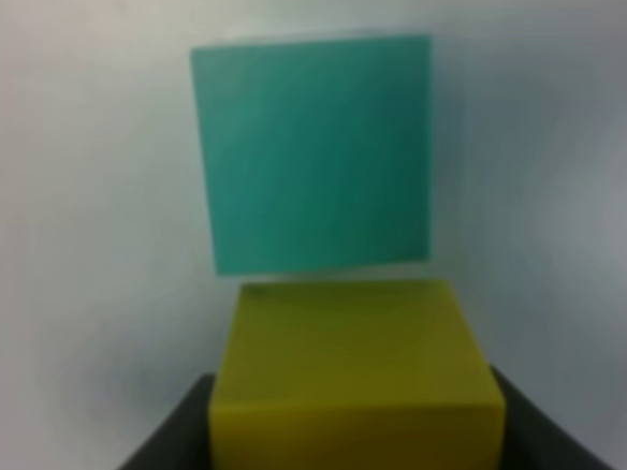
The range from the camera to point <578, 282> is 0.16m.
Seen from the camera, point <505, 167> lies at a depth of 0.15m.
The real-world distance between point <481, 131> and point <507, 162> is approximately 0.01m.
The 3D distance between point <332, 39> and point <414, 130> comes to 0.04m.
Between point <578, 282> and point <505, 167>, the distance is 0.04m.
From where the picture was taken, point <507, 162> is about 0.15m away.
